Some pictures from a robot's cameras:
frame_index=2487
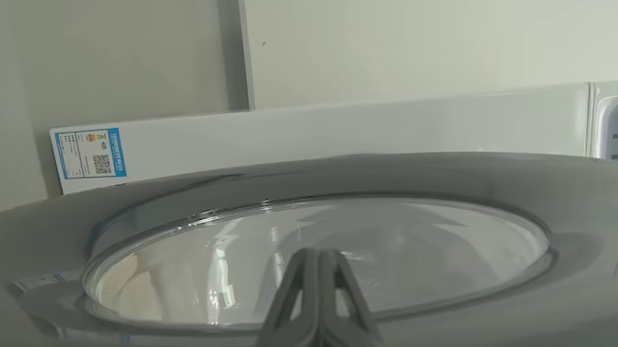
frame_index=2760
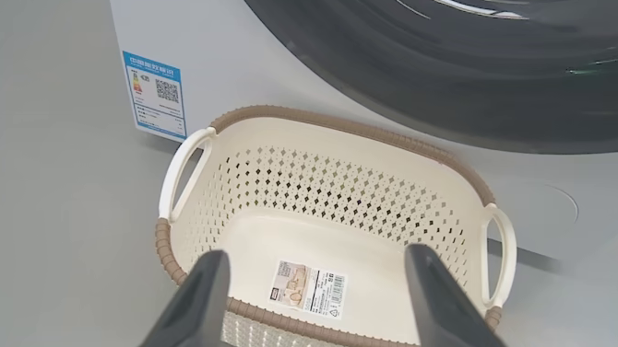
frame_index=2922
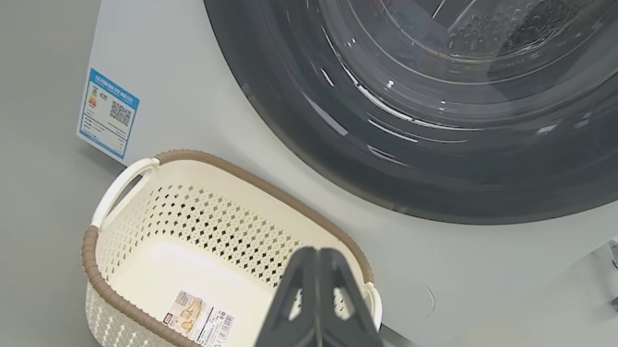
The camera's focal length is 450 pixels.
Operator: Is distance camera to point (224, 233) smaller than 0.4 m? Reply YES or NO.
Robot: NO.
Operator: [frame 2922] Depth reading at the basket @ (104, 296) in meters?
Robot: 0.351 m.
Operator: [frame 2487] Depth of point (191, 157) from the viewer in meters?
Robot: 0.569 m.
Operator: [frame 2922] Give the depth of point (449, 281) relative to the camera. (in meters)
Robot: 0.541 m.
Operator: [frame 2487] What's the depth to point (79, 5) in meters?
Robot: 0.689 m.
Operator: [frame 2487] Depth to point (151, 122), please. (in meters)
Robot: 0.574 m.
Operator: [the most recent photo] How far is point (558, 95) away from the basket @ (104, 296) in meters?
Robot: 0.416 m.
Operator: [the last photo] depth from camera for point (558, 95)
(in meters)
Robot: 0.403 m.
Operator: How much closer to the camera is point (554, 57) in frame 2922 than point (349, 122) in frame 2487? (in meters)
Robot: 0.118 m.
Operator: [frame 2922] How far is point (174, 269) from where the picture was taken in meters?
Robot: 0.540 m.
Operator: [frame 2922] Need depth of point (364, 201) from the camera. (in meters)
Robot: 0.508 m.
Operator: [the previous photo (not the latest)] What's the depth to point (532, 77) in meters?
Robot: 0.339 m.
